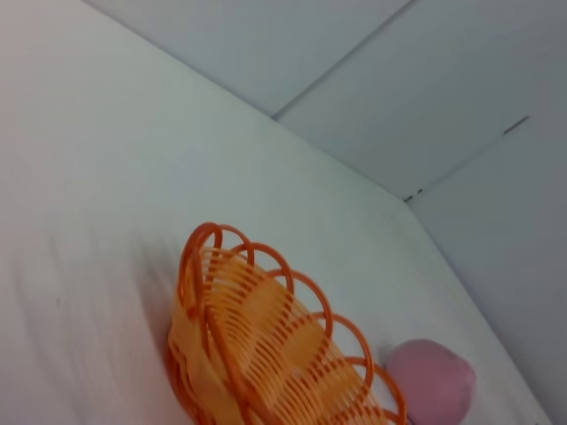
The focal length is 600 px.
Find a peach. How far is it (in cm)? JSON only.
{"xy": [431, 384], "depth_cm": 39.1}
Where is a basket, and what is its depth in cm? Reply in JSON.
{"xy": [262, 347], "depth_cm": 28.5}
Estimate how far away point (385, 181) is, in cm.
80.5
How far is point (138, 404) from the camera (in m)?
0.220
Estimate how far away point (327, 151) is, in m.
0.685
